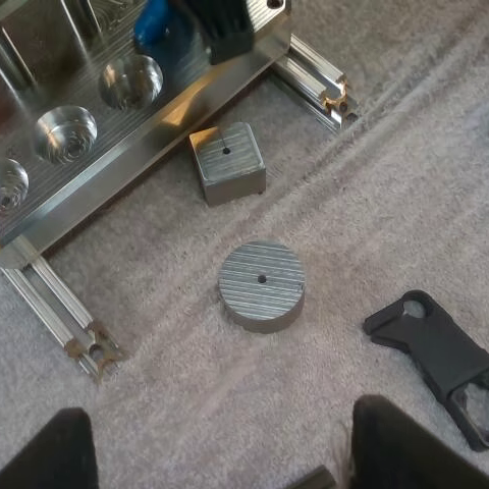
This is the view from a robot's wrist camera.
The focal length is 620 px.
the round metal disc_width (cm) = 4.7
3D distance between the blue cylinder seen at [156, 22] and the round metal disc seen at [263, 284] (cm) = 17.4
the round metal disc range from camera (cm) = 35.5
